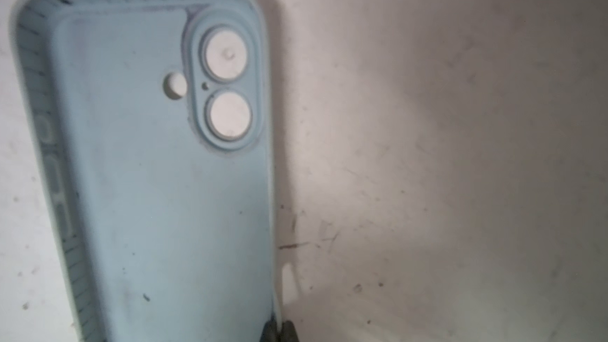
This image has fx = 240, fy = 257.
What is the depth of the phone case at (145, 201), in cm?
8.5
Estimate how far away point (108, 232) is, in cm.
8.9
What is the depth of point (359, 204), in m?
0.09
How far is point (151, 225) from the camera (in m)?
0.09
